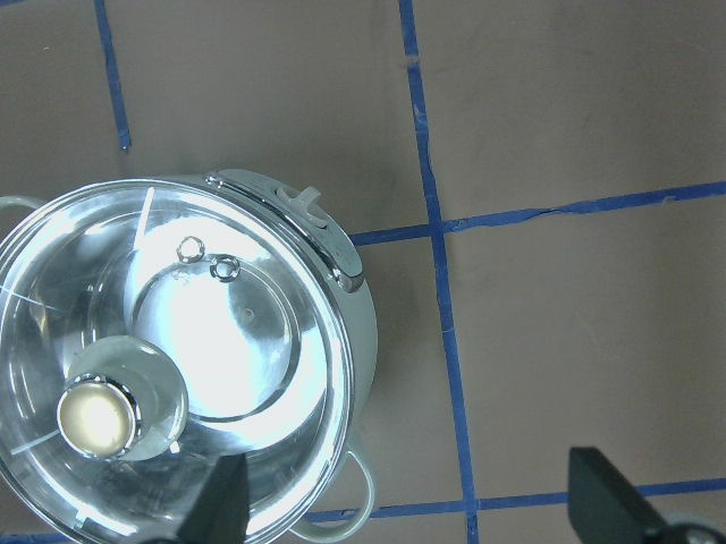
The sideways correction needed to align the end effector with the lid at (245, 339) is 10.4cm to the left.
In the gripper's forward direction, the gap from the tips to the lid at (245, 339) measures 24.0cm.
